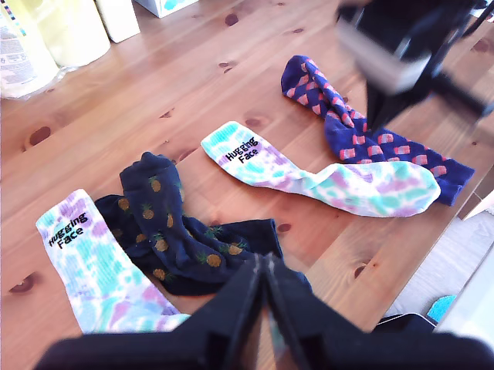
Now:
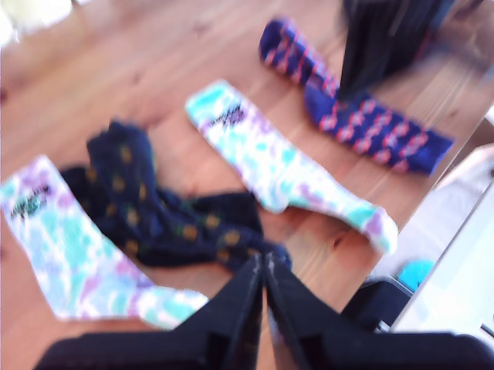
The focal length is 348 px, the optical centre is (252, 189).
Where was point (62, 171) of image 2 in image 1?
[96, 201]
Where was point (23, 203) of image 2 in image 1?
[61, 231]
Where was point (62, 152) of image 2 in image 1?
[97, 183]
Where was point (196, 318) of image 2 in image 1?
on the gripper
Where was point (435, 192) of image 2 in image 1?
[465, 218]
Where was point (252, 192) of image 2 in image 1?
[271, 220]
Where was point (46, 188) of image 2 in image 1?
[82, 217]
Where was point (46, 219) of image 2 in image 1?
[81, 247]
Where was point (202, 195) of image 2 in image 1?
[225, 223]
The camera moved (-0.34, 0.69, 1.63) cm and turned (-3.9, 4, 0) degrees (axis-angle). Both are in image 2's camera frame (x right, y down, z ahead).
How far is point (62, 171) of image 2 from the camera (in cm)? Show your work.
In image 1: (96, 201)
Lens distortion: small
Without the rotation = (96, 201) rotated by (3.9, -4, 0) degrees = (66, 177)
Shift in y = 177 - 171 = 6 px, too small to triangulate
Depth: about 39.8 cm
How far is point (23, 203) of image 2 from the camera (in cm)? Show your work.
In image 1: (61, 231)
Lens distortion: small
Without the rotation = (61, 231) rotated by (3.9, -4, 0) degrees = (29, 208)
Shift in x = 29 - 23 = 6 px, too small to triangulate
Depth: about 38.2 cm
